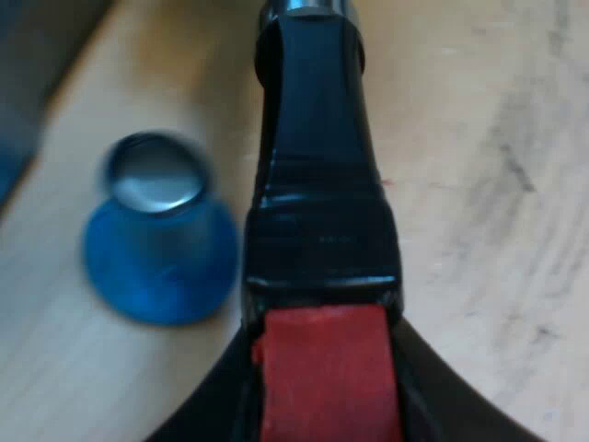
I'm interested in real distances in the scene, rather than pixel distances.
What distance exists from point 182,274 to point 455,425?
0.363 ft

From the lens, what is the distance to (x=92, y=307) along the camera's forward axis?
0.601 ft

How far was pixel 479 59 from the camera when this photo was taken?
259mm

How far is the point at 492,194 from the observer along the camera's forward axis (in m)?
0.234

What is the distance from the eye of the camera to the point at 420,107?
242mm

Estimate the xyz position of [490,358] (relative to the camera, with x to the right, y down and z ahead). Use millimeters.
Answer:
(70, 46, 207)

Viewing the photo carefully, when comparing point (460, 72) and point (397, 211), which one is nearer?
point (397, 211)

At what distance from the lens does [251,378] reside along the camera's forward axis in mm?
92

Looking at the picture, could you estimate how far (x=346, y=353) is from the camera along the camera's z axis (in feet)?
0.283

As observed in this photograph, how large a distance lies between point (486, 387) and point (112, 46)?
0.627 ft

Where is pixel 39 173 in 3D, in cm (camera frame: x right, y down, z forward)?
(-9.1, -2.1, 19.5)

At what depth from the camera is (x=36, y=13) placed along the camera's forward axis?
16.4cm

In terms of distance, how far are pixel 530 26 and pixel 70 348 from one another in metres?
0.250

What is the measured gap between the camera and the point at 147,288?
0.172 metres

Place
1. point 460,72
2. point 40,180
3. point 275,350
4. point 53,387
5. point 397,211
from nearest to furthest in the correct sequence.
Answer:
point 275,350 < point 53,387 < point 40,180 < point 397,211 < point 460,72

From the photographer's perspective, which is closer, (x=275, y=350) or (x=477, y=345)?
(x=275, y=350)

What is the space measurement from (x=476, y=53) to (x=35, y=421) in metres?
0.231
